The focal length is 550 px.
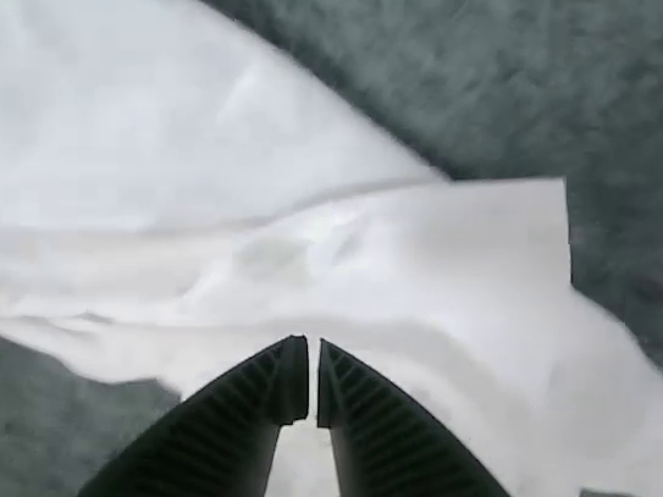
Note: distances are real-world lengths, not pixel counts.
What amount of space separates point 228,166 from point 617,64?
0.115 m

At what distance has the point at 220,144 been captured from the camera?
168mm

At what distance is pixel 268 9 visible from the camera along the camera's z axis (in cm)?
15.3

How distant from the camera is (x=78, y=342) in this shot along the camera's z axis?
0.200 metres

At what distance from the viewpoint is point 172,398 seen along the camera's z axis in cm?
21.5

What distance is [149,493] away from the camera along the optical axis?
8.1 cm

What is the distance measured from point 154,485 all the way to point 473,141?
127 millimetres

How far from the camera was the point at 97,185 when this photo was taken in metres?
0.177

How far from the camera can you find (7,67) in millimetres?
163

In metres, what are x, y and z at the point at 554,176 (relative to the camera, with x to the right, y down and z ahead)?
(0.068, -0.022, 0.168)

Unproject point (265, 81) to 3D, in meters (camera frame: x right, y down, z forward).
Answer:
(-0.019, -0.048, 0.159)

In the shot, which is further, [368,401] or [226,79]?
[226,79]

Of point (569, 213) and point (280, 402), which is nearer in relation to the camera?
point (280, 402)

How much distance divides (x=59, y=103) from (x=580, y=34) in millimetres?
150

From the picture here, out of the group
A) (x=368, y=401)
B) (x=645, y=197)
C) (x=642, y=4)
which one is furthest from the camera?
(x=645, y=197)

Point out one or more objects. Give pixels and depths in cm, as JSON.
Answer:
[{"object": "white shirt", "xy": [309, 215], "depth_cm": 17.1}]

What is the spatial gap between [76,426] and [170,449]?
0.158 meters

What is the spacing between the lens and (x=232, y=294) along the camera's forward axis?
0.183 metres
